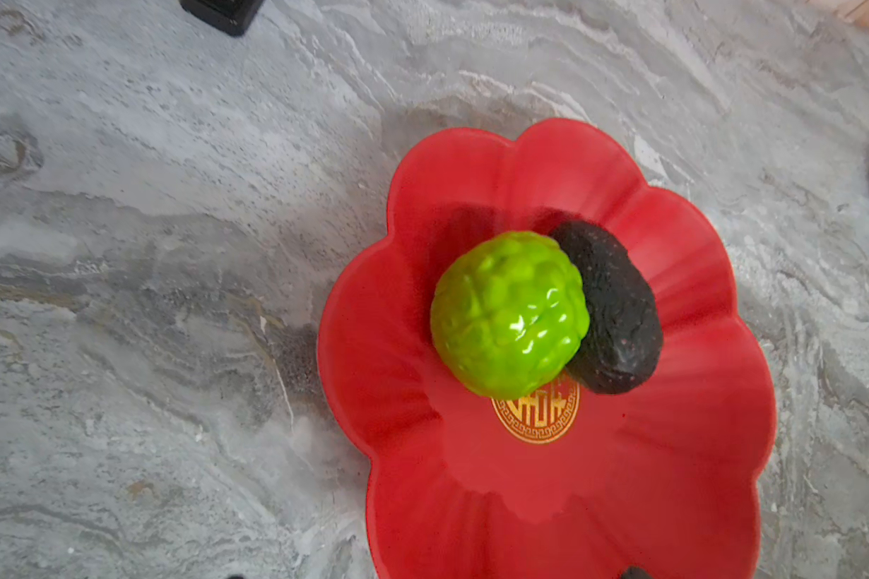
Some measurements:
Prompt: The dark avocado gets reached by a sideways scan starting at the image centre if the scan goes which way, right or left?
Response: right

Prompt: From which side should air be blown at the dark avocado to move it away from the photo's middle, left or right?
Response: left

